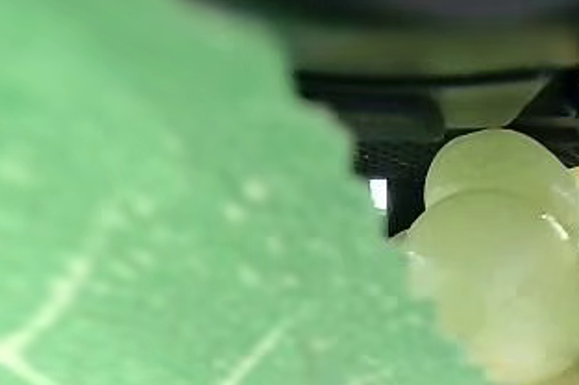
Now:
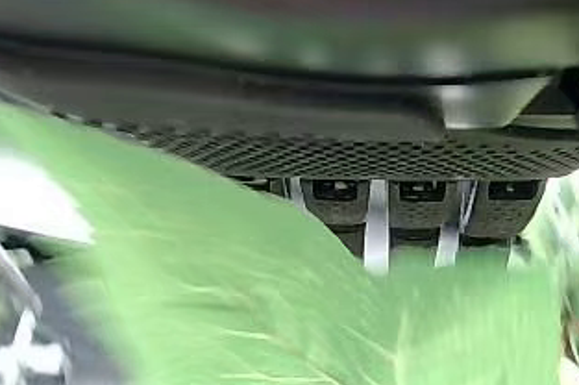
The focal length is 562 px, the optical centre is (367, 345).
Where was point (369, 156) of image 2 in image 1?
on the gripper
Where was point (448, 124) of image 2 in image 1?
on the gripper
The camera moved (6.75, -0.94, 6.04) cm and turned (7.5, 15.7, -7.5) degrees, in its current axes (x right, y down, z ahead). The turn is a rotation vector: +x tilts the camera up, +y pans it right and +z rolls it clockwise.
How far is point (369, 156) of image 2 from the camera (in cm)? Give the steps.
Match in image 1: it moves with the camera, so can't triangulate
Depth by eye ≈ 7.7 cm
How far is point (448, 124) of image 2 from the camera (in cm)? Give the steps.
Match in image 1: it moves with the camera, so can't triangulate
Depth by eye ≈ 6.0 cm
